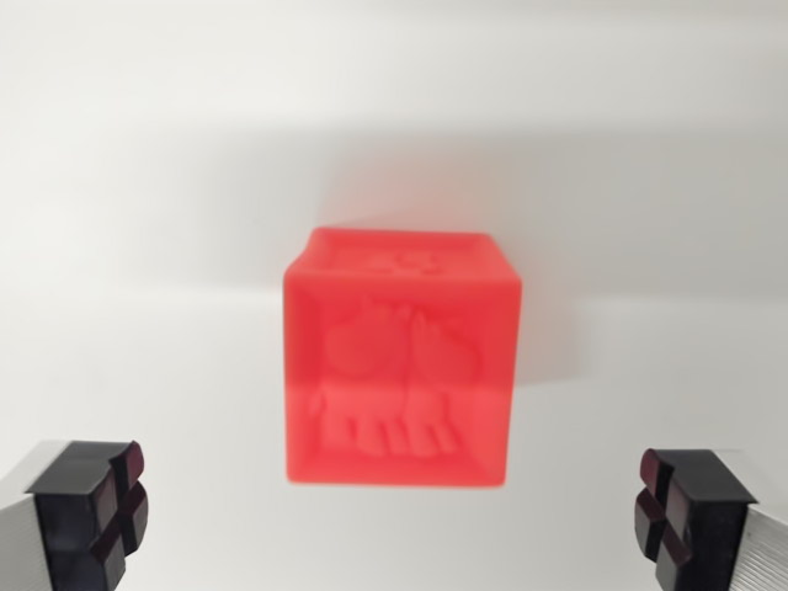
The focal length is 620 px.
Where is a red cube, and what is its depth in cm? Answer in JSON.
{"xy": [403, 319], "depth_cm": 14.3}
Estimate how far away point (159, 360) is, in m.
0.201
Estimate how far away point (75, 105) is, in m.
0.179
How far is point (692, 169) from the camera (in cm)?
18.2
